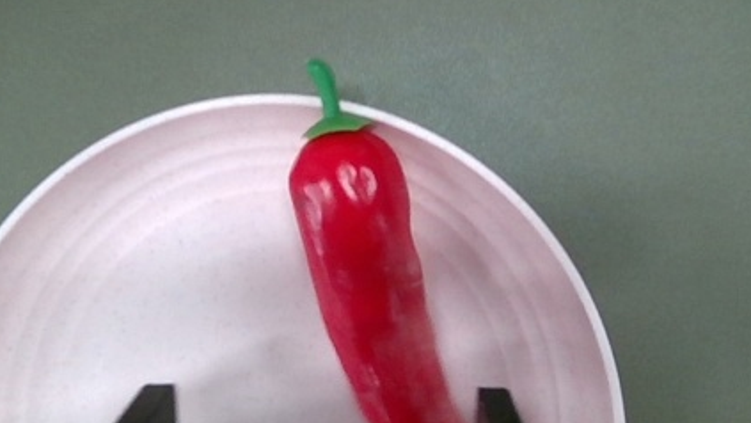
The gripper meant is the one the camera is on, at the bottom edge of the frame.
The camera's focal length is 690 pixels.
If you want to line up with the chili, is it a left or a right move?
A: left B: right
B
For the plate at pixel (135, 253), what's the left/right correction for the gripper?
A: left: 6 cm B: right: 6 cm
A
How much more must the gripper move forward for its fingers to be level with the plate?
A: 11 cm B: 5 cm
B
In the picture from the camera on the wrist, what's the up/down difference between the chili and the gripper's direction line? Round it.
Up: 2 cm
